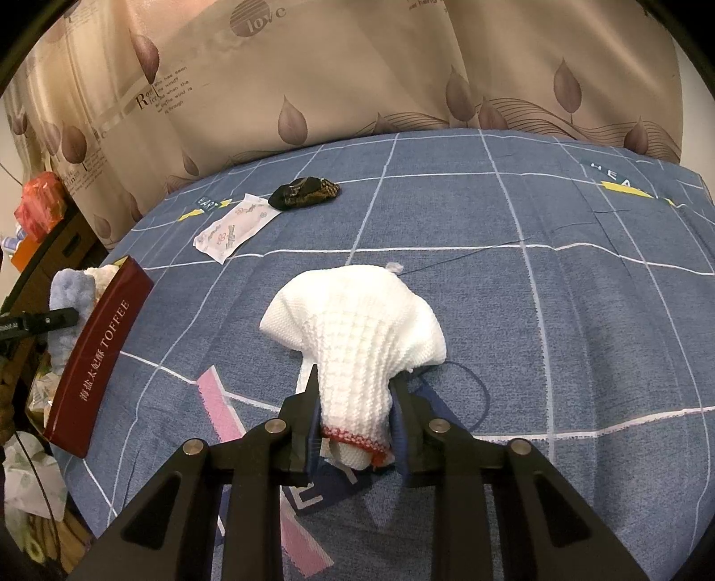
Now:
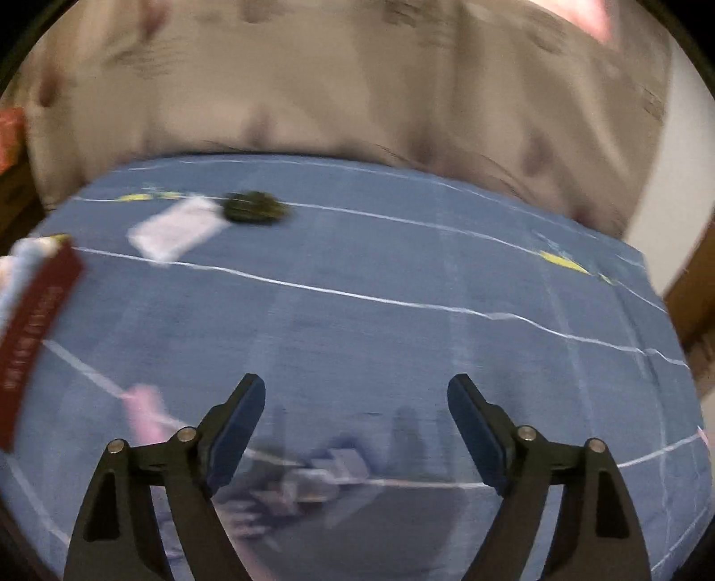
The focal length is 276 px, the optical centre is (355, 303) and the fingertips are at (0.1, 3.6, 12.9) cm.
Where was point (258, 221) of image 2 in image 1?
[312, 204]
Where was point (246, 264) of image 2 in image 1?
[305, 242]
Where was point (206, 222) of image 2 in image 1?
[262, 216]
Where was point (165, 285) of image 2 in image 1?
[227, 278]
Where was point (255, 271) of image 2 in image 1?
[314, 246]
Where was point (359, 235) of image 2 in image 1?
[412, 196]
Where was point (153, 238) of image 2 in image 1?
[213, 242]
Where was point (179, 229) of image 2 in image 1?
[236, 228]
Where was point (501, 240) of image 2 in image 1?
[558, 175]
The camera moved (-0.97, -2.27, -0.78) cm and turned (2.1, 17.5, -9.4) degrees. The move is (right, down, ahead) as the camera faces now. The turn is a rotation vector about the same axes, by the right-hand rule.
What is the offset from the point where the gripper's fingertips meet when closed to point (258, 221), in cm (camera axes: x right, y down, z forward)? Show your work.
Match in image 1: (312, 204)
Lens distortion: small
Without the rotation = (312, 204) rotated by (-2.1, -17.5, 9.4) degrees = (238, 194)
Parallax in y = 194 − 221 = -27 px
Pixels from centre = 194 − 303 = -109 px
Depth = (focal length × move down − pixels from centre × move ahead) ÷ parallax = (276 × (-2.27) − (-109) × (-0.78)) ÷ (-27) = (-626.52 − 85.02) ÷ (-27) = -711.54 ÷ (-27) = 26.4 cm
Right of the camera ≈ -10.1 cm
Down from the camera ≈ -8.5 cm
From the fingertips = (right, down, depth) − fingertips = (-10.1, -8.5, 26.4) − (0.1, 3.6, 12.9) = (-10.2, -12.1, 13.5) cm
Would closing now pinch that exact spot? no
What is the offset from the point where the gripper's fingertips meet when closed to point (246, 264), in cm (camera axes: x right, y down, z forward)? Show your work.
Match in image 1: (305, 242)
Lens distortion: small
Without the rotation = (305, 242) rotated by (-2.1, -17.5, 9.4) degrees = (222, 231)
Parallax in y = 231 − 264 = -33 px
Pixels from centre = 231 − 303 = -72 px
Depth = (focal length × move down − pixels from centre × move ahead) ÷ parallax = (276 × (-2.27) − (-72) × (-0.78)) ÷ (-33) = (-626.52 − 56.16) ÷ (-33) = -682.68 ÷ (-33) = 20.7 cm
Right of the camera ≈ -8.8 cm
Down from the camera ≈ -3.1 cm
From the fingertips = (right, down, depth) − fingertips = (-8.8, -3.1, 20.7) − (0.1, 3.6, 12.9) = (-8.9, -6.7, 7.8) cm
Would closing now pinch that exact spot? no
